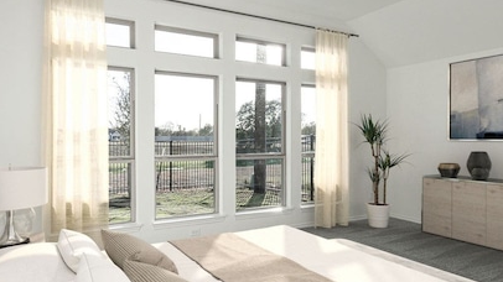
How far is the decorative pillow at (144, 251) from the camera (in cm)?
183.9
